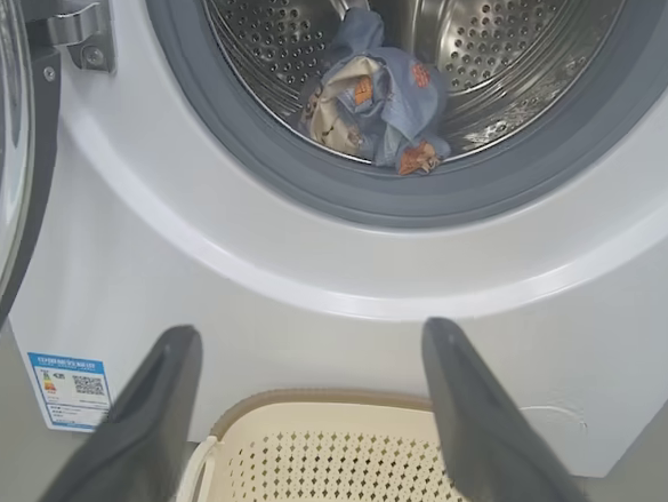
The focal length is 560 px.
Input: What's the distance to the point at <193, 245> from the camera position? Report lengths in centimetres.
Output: roughly 40.8 cm
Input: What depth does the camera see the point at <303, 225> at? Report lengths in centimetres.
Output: roughly 41.1 cm
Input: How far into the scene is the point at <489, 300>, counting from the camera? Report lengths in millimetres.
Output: roughly 438 mm
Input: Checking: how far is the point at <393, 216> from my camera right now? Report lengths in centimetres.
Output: roughly 40.4 cm
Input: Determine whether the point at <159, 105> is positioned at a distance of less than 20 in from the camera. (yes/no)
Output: yes
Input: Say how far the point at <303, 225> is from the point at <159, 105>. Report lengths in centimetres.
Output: roughly 13.0 cm
